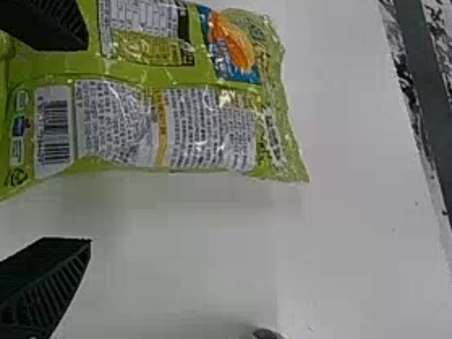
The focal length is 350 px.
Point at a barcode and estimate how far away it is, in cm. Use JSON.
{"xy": [52, 109], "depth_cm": 19.7}
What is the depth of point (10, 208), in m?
0.214
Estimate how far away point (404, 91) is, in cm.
186.3
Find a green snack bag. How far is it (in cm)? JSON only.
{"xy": [162, 101], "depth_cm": 22.7}
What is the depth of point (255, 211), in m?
0.299
